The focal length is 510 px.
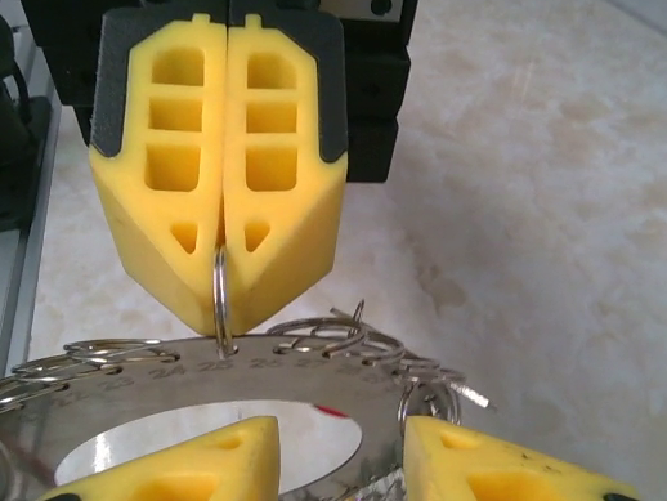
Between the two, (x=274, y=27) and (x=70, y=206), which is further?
(x=70, y=206)

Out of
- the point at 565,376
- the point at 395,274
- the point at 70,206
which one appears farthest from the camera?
the point at 70,206

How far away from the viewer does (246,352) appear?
4.67 inches

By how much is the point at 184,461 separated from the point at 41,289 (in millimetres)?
348

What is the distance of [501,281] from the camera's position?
0.36 metres

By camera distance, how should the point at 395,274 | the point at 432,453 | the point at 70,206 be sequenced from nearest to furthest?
the point at 432,453
the point at 395,274
the point at 70,206

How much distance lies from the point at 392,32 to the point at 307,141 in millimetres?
65

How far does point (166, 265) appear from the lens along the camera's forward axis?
92 millimetres

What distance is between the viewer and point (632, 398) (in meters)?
0.29

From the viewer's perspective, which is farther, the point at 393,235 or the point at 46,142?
the point at 46,142

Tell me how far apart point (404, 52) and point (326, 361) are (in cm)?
9.5

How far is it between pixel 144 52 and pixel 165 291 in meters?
0.05

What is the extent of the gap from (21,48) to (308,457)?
0.63 m

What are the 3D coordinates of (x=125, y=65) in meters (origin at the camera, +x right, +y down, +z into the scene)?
(-0.042, -0.038, 0.103)

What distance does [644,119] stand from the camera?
1.606 feet

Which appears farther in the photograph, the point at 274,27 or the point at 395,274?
the point at 395,274

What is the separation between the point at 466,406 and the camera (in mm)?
296

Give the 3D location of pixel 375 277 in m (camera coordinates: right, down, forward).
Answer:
(0.030, 0.019, 0.364)

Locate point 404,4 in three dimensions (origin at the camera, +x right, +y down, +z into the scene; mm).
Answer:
(20, -69, 142)

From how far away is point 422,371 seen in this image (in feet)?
0.43

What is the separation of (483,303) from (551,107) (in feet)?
0.89

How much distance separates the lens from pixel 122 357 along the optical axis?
0.12 m

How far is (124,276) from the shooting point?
0.37 metres
